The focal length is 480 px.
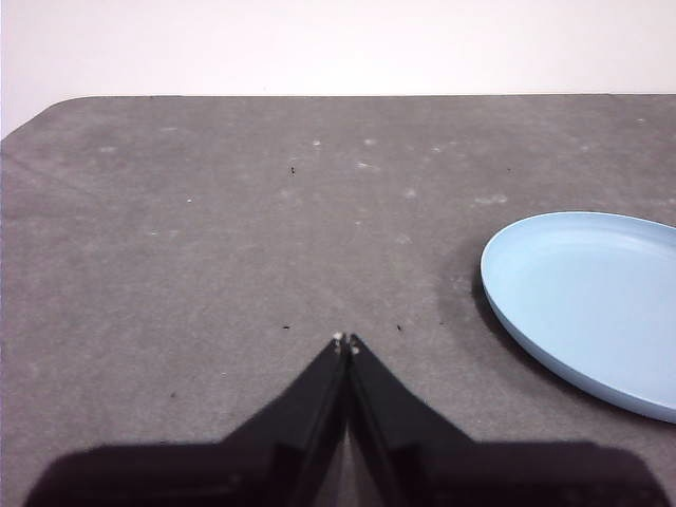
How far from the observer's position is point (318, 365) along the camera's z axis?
109mm

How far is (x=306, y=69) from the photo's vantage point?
0.729 m

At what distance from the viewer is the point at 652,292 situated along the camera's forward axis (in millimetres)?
339

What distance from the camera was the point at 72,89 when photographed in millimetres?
719

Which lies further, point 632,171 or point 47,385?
point 632,171

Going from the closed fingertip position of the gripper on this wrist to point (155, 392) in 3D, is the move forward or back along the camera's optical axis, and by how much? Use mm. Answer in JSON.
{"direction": "forward", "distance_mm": 130}

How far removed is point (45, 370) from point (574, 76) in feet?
2.653

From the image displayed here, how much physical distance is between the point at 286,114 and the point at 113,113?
23.4 cm

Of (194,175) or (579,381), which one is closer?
(579,381)

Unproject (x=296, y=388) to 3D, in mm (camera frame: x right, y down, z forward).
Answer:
(-10, 27, 98)

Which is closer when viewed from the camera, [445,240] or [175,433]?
[175,433]

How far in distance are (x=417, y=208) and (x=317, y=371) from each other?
0.356 meters

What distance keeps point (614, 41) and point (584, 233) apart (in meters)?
0.526

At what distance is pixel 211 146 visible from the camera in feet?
1.847

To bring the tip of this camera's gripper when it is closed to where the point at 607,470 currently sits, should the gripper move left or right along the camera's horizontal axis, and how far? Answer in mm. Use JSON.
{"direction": "right", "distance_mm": 29}

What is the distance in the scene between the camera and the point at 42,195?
45.3 cm

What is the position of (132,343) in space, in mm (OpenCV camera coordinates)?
(-130, 55, 293)

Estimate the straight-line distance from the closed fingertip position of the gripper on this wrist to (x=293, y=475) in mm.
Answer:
67

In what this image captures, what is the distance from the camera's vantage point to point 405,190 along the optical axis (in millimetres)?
477

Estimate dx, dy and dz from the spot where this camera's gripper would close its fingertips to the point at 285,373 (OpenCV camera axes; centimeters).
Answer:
(-3.4, 4.2, 14.2)

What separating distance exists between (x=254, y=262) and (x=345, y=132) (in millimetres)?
304

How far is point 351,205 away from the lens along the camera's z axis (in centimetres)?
44.8

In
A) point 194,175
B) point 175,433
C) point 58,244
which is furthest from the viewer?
point 194,175

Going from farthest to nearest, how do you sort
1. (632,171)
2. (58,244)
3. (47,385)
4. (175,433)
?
(632,171)
(58,244)
(47,385)
(175,433)

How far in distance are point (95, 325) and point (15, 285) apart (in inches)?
3.32

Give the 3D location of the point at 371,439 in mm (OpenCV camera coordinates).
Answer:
(5, 33, 86)

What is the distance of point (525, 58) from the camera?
0.748m
